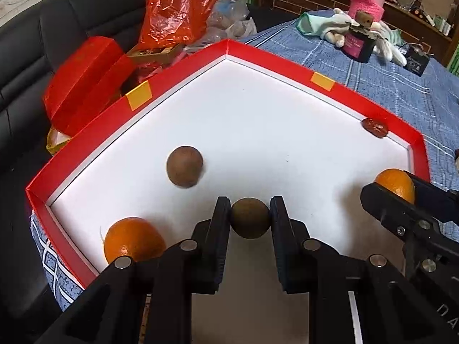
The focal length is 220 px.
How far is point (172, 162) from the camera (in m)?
0.13
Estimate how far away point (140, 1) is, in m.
0.81
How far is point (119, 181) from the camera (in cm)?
13.8
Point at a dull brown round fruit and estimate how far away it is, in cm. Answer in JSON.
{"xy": [185, 160], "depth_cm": 13.0}
